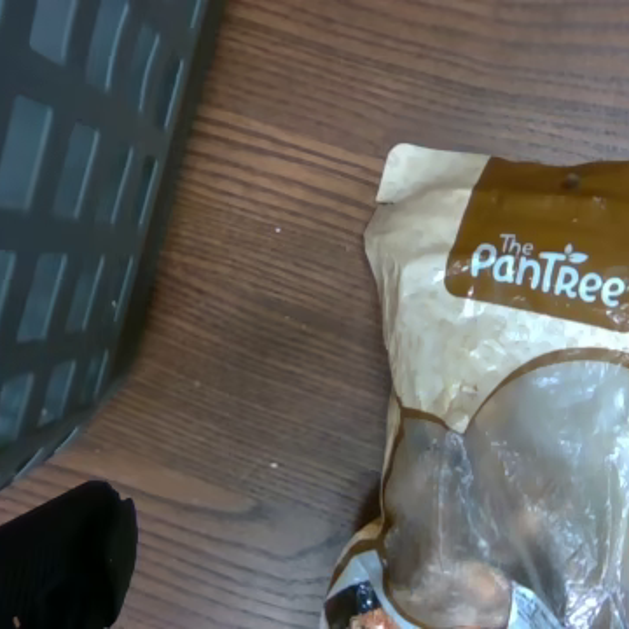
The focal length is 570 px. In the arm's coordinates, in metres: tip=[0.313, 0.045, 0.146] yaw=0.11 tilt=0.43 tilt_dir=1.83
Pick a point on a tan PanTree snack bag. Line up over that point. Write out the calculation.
Tan PanTree snack bag: pixel (572, 387)
Where the gripper would land: (416, 400)
Gap right in the picture ≈ 0.054 m
Gap up in the picture ≈ 0.007 m
Picture right, in the arm's axes = (cos(yaw), sin(yaw)) = (cos(0.11), sin(0.11)) = (0.994, 0.110)
Picture up, in the arm's axes = (-sin(yaw), cos(yaw)) = (-0.110, 0.994)
Move = gap right × picture right + gap up × picture up = 0.054 × (0.994, 0.110) + 0.007 × (-0.110, 0.994) = (0.053, 0.013) m
Goal = tip + move = (0.313, 0.045) + (0.053, 0.013) = (0.366, 0.058) m
Distance to move = √(0.053² + 0.013²) = 0.055 m
Lined up to begin with (within 0.02 m)? 0.055 ≥ 0.02, so no
